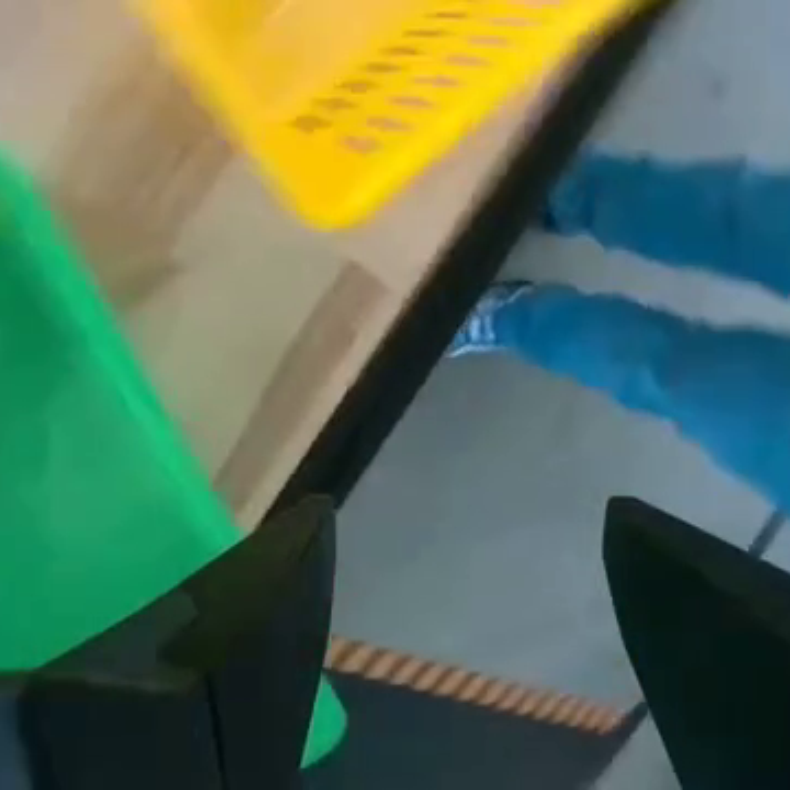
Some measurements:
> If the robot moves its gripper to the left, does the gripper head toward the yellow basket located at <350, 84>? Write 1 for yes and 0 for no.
1
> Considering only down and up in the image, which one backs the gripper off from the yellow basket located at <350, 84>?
down
